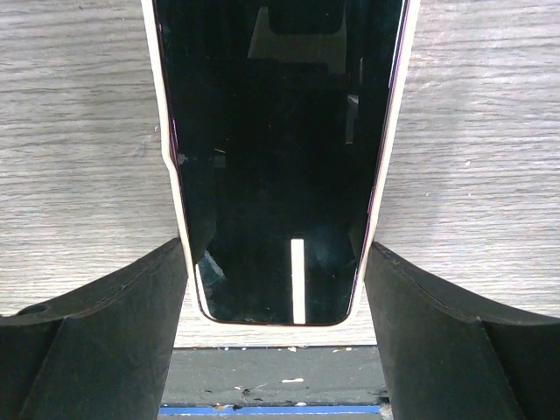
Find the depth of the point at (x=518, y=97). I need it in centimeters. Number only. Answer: 11.6
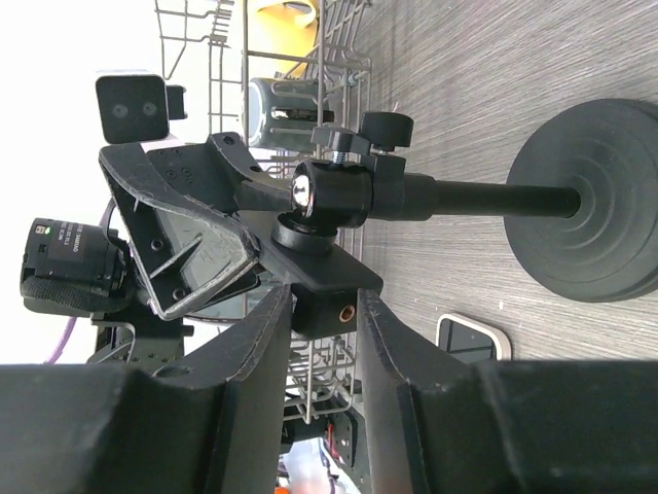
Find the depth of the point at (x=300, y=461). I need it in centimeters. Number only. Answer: 76.8
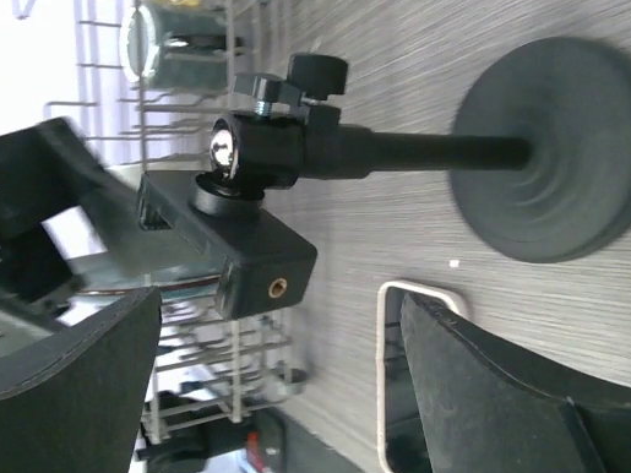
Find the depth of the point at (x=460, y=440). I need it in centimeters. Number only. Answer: 10.1
